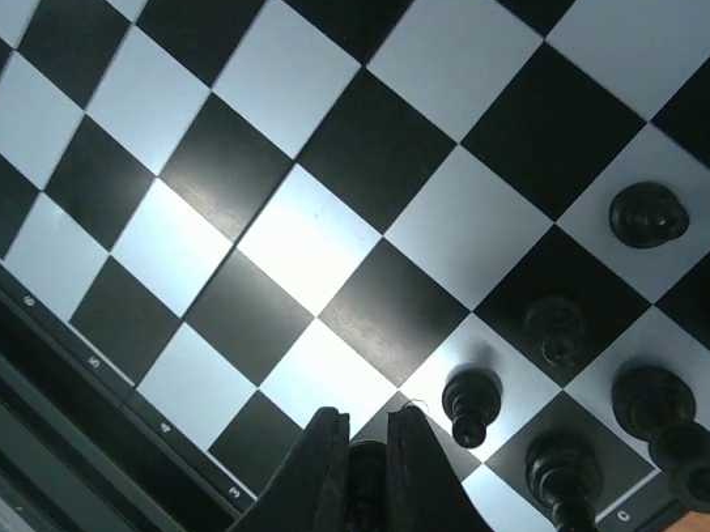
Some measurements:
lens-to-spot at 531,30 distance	121 millimeters
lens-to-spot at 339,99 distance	137 millimeters
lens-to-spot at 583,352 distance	132 millimeters
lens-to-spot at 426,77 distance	130 millimeters
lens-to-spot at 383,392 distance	150 millimeters
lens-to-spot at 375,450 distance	97 millimeters
